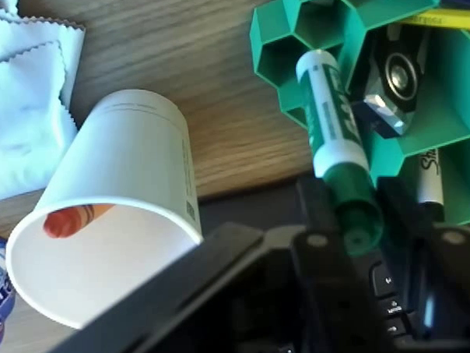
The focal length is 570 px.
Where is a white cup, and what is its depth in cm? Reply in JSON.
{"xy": [128, 151], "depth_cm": 25.4}
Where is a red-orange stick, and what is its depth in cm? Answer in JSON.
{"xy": [71, 220], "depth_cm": 22.6}
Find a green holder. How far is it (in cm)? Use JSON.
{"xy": [460, 73], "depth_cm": 24.4}
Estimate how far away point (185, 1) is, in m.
0.28
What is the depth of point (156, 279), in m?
0.11
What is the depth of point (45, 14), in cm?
28.4
